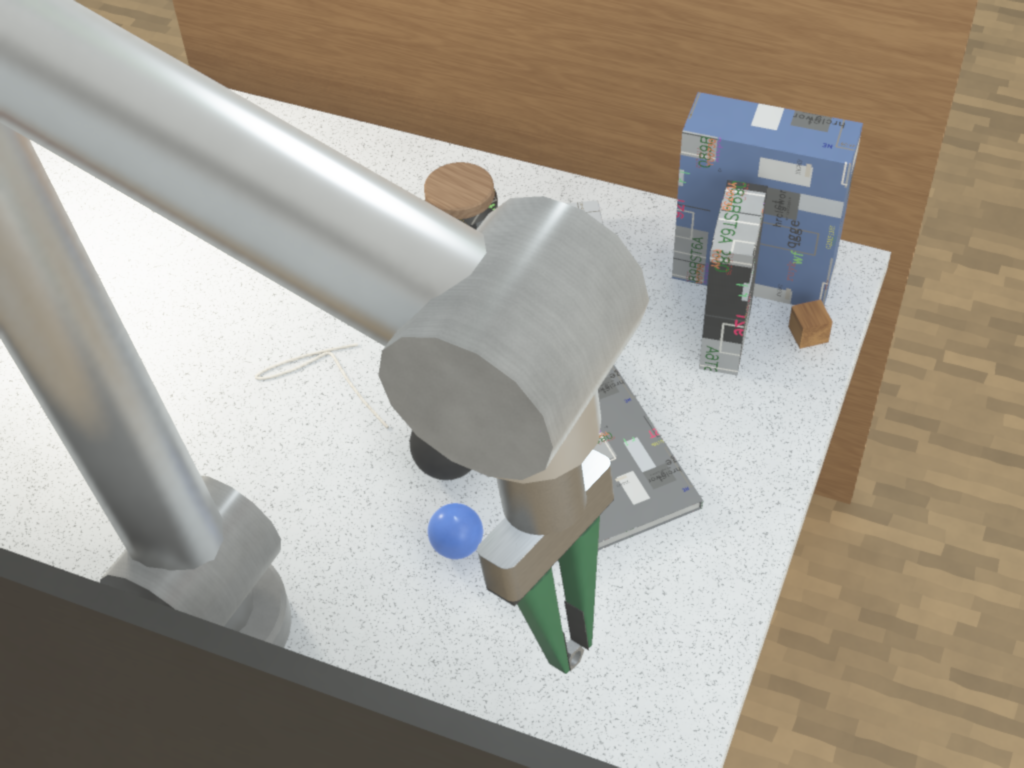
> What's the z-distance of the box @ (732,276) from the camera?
Roughly 1.30 m.
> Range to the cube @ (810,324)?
Roughly 1.40 m.
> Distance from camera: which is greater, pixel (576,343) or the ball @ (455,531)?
The ball @ (455,531).
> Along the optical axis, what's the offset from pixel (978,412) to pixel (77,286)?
Roughly -1.49 m.
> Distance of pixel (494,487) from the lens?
Roughly 1.33 m.
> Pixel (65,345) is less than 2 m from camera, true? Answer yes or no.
Yes.
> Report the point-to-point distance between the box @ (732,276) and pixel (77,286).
Roughly 0.60 m.
